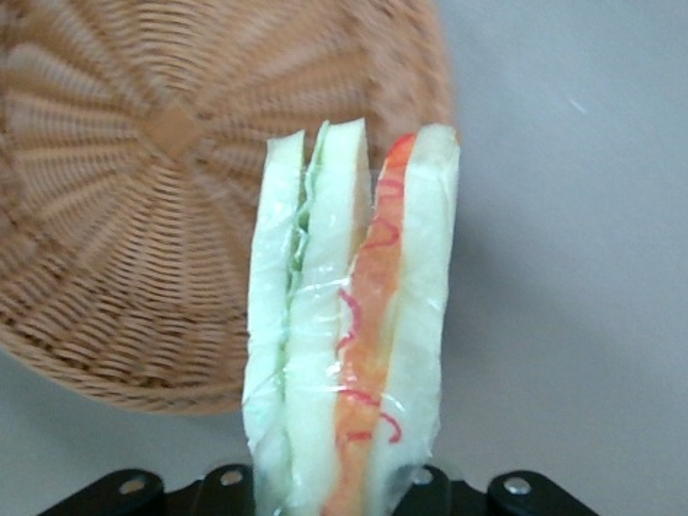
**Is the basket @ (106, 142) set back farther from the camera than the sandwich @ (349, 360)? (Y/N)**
Y.

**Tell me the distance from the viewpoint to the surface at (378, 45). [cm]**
27.1 centimetres.

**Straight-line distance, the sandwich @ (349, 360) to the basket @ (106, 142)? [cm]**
25.6 centimetres.

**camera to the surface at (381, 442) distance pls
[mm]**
115 millimetres.

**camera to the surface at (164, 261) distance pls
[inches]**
13.1 inches.

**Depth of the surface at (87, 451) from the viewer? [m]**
0.394 metres.

